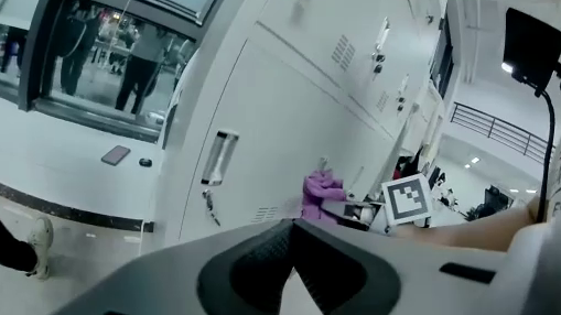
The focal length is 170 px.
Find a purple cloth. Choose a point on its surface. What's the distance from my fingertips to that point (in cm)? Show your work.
Where the fingertips would meet: at (302, 214), depth: about 11.0 cm
Purple cloth: at (321, 185), depth: about 30.7 cm
Ahead = object depth - fingertip depth = 30.7 - 11.0 = 19.7 cm
Right of the fingertips: about 5.0 cm
Down from the fingertips: about 3.7 cm
Straight-line distance = sqrt(ahead^2 + right^2 + down^2) = sqrt(19.7^2 + 5.0^2 + 3.7^2) = 20.7 cm
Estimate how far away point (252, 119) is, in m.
0.293
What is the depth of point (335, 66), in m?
0.356
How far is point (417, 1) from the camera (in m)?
0.462
